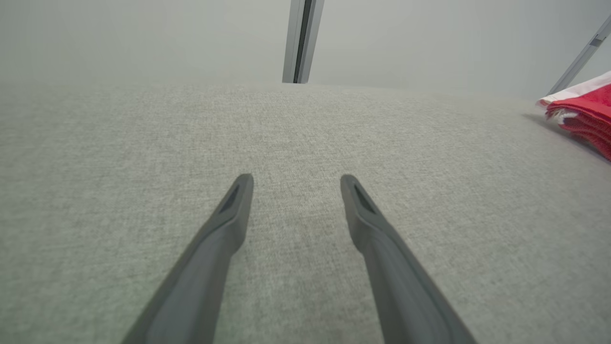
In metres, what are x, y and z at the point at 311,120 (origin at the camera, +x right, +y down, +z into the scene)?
(0.006, -0.038, 0.197)

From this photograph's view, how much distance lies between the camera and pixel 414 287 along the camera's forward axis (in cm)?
5.8

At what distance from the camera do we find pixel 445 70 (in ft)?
2.203

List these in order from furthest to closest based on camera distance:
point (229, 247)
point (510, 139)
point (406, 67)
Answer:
point (406, 67)
point (510, 139)
point (229, 247)

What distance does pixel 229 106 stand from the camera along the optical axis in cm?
19.7

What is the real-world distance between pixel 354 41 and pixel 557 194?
1.665 ft

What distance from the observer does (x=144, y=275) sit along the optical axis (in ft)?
0.282

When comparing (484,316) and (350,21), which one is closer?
(484,316)

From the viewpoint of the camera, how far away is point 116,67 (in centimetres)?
44.5

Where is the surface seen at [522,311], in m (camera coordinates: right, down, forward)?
(0.097, 0.065, 0.098)

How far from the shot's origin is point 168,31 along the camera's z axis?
0.433m

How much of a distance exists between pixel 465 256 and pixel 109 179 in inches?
7.31

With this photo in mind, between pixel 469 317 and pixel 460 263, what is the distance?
2.5 centimetres

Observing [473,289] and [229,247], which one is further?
[473,289]

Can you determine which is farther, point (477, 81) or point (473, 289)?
point (477, 81)

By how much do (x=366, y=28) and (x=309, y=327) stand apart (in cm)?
61.3

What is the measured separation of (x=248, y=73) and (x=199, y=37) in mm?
120

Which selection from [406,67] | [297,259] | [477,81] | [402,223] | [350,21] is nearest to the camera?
[297,259]

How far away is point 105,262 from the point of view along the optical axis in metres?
0.087

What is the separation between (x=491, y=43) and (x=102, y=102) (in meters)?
0.891

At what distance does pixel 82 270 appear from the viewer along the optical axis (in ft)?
0.274

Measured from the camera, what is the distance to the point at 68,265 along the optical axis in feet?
0.275

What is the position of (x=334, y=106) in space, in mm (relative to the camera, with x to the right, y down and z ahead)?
(29, -57, 228)
